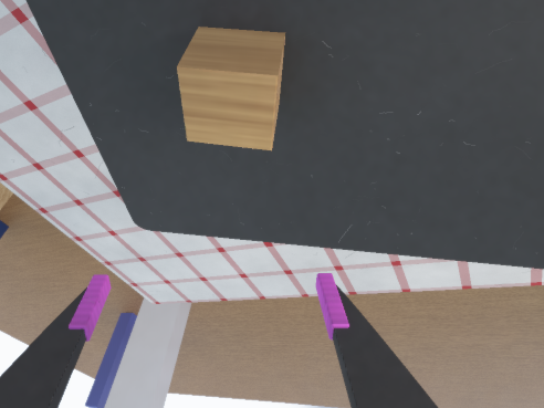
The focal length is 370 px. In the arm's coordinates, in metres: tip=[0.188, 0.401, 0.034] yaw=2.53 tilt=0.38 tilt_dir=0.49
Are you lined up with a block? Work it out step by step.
Block: at (231, 86)
Where the gripper would land: (253, 106)
Offset right in the picture ≈ -0.005 m
Offset up in the picture ≈ 0.042 m
Picture right, in the arm's axes = (cos(yaw), sin(yaw)) = (cos(2.53), sin(2.53)) = (-0.819, 0.574)
Picture up, in the arm's axes = (-sin(yaw), cos(yaw)) = (-0.574, -0.819)
Move = offset right × picture right + offset up × picture up = -0.005 × (-0.819, 0.574) + 0.042 × (-0.574, -0.819) = (-0.020, -0.037) m
Target = tip + move = (0.188, 0.401) + (-0.020, -0.037) = (0.168, 0.364) m
Length of the move = √((-0.020)² + (-0.037)²) = 0.042 m
Lined up (within 0.02 m)? 0.042 ≥ 0.02, so no
